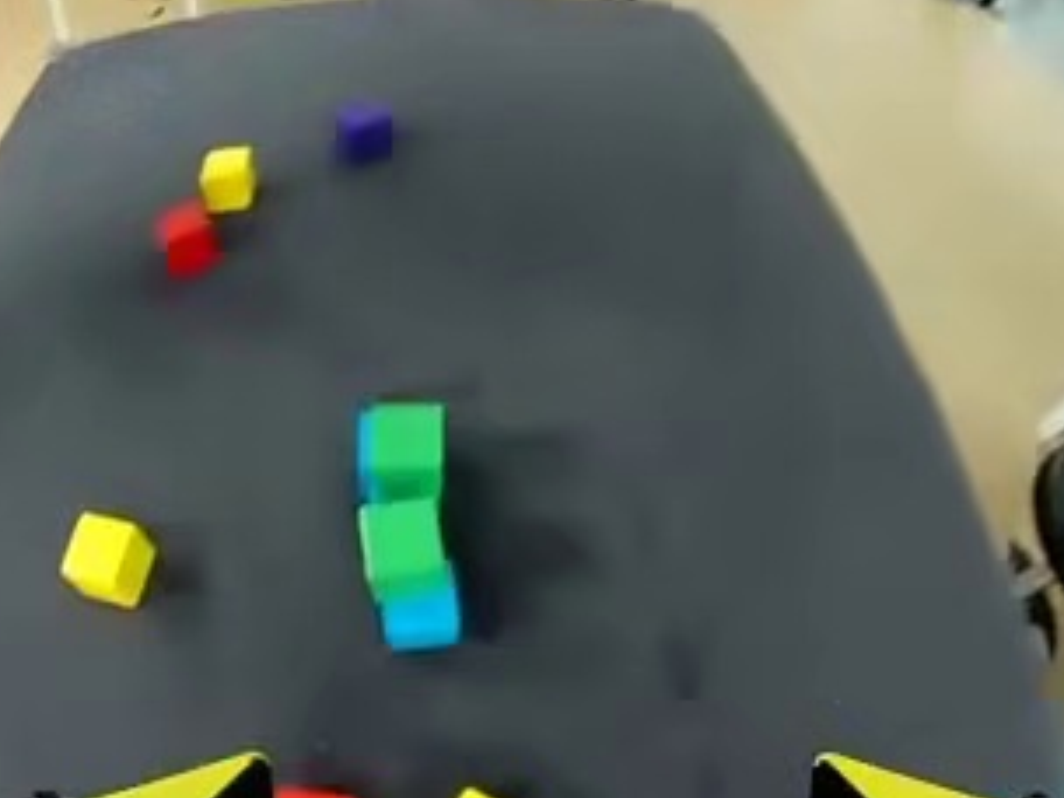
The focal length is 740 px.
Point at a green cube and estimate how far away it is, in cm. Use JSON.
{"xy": [400, 540], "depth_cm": 27.8}
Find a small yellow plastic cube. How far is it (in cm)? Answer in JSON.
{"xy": [232, 166], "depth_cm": 40.5}
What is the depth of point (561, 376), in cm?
39.7
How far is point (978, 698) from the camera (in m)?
0.342
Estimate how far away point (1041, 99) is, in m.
2.378
